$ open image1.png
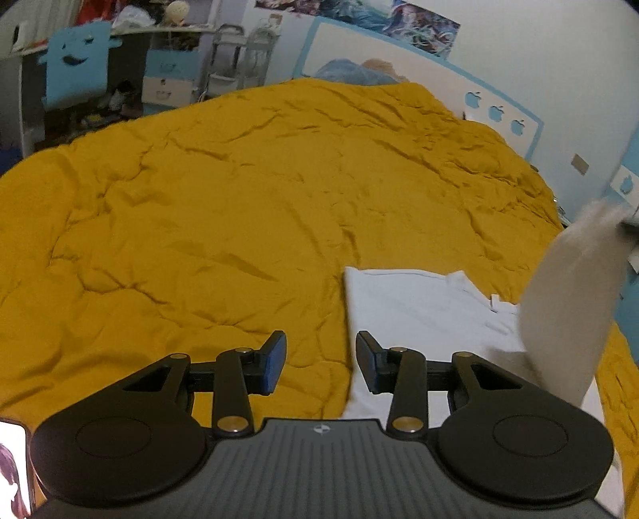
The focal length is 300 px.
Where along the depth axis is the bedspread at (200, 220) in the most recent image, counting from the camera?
~35.0 cm
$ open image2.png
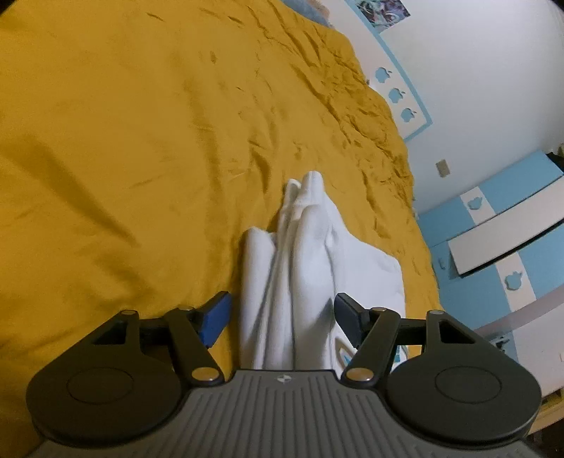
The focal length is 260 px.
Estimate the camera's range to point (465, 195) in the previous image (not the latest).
~77.3 cm
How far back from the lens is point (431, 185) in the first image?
~73.7 cm
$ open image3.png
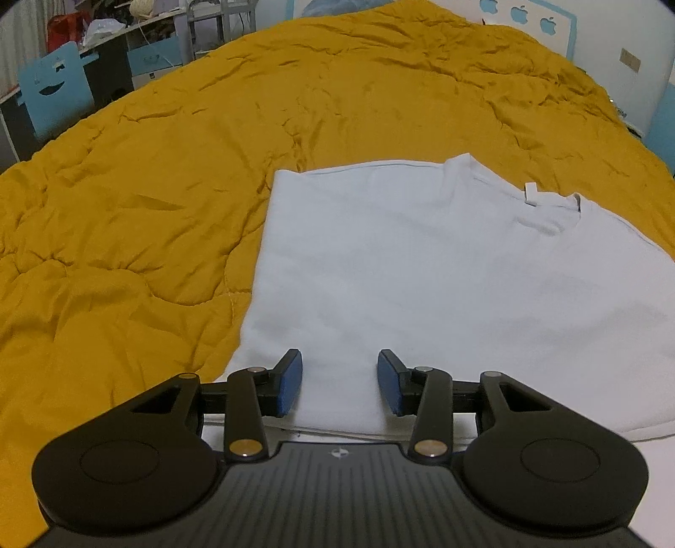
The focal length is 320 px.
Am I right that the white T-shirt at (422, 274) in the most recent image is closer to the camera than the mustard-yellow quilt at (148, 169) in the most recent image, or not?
yes
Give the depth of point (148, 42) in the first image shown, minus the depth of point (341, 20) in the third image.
43.4 cm
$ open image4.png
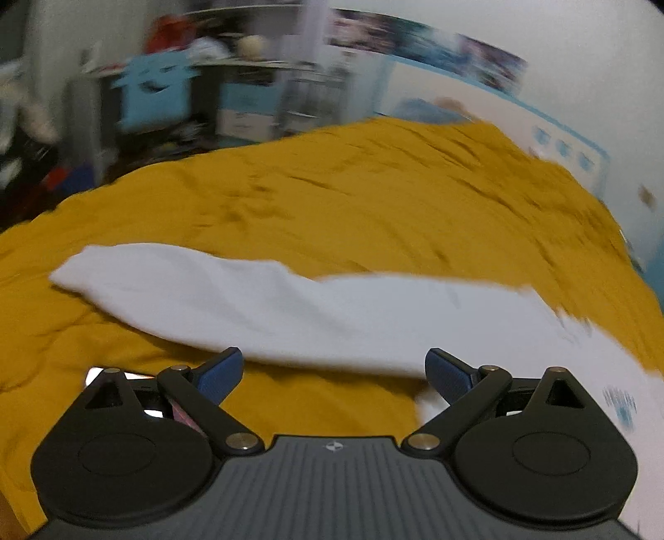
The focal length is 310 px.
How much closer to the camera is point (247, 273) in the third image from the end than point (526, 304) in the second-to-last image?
4.1 cm
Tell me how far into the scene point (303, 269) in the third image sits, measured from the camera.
~20.8 cm
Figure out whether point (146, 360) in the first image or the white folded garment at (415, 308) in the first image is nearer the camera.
point (146, 360) in the first image
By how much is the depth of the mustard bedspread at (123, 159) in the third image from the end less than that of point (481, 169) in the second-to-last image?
17.8 cm
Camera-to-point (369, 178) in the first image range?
~62.0 cm
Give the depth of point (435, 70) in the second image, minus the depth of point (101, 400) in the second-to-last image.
114.4 cm
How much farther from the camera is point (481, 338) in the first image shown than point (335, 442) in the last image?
29.2 cm
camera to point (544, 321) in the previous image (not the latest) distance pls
~18.7 cm
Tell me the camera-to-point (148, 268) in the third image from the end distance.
~11.0 cm
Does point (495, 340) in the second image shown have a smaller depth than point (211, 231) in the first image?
no
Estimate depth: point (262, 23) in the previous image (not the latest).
~132.2 cm
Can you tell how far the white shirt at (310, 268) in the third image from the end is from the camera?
~15.3 cm
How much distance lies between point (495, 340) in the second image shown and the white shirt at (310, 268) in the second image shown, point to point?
~210.3 cm
